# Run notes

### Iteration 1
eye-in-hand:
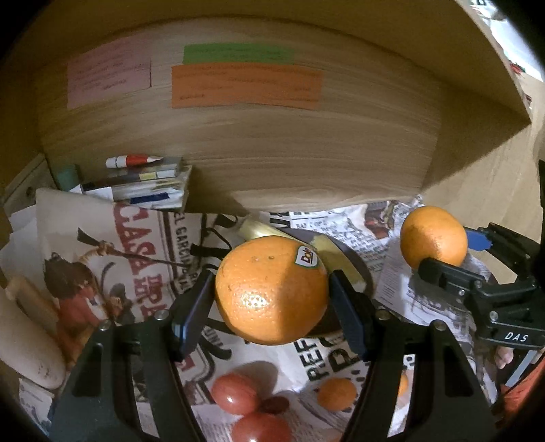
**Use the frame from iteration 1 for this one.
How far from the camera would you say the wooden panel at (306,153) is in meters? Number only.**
0.314

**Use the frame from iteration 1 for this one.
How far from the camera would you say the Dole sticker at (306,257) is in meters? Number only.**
0.107


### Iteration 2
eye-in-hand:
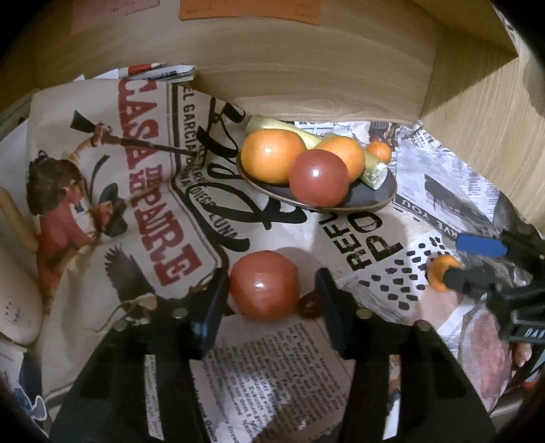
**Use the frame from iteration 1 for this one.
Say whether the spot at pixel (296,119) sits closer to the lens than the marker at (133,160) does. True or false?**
false

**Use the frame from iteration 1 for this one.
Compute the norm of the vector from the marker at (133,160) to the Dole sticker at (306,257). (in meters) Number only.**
0.263

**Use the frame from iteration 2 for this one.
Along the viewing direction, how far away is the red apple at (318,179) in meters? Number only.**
0.147

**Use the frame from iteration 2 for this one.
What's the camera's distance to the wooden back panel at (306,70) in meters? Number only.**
0.272

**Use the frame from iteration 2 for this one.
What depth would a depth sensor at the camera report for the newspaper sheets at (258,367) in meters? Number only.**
0.102

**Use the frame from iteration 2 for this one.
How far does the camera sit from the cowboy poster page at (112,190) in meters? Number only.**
0.166

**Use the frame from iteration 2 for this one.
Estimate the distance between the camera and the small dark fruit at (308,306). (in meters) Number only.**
0.131

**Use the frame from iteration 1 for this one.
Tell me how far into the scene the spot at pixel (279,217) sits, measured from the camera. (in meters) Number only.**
0.357

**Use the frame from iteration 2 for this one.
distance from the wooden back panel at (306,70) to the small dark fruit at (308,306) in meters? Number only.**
0.330

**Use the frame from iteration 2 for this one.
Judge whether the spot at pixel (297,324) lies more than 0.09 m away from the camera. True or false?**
true

